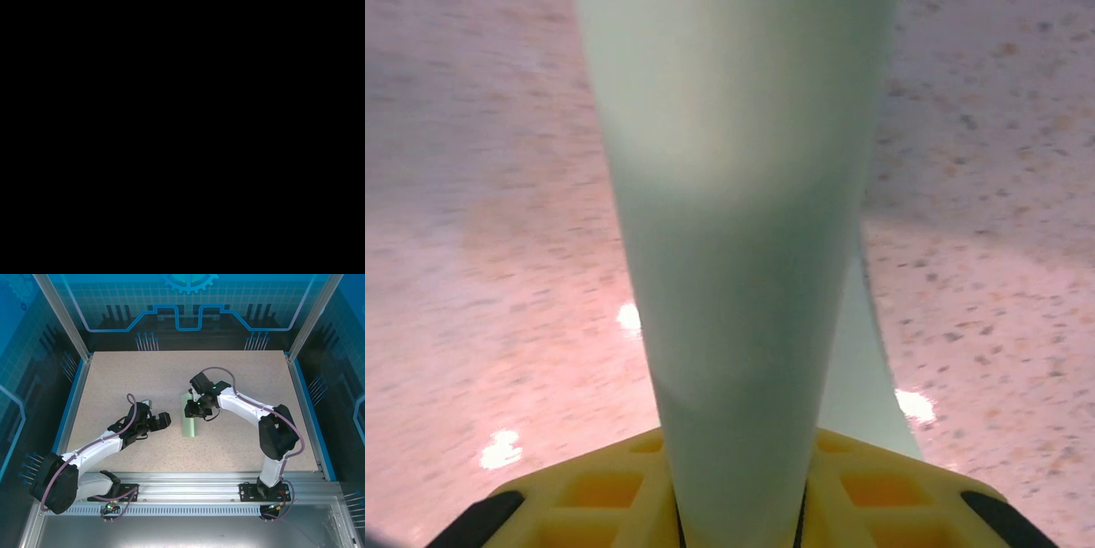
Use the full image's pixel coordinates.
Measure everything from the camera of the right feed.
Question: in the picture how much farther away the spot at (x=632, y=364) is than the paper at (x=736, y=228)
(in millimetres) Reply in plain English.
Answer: About 136 millimeters further away.

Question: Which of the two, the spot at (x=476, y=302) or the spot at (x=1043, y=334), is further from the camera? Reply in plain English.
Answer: I think the spot at (x=476, y=302).

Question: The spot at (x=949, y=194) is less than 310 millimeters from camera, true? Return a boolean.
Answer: true

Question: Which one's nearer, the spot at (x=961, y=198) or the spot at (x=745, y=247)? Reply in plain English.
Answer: The spot at (x=745, y=247), it seems.

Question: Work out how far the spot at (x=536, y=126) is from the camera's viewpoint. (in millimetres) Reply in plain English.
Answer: It's roughly 162 millimeters from the lens.

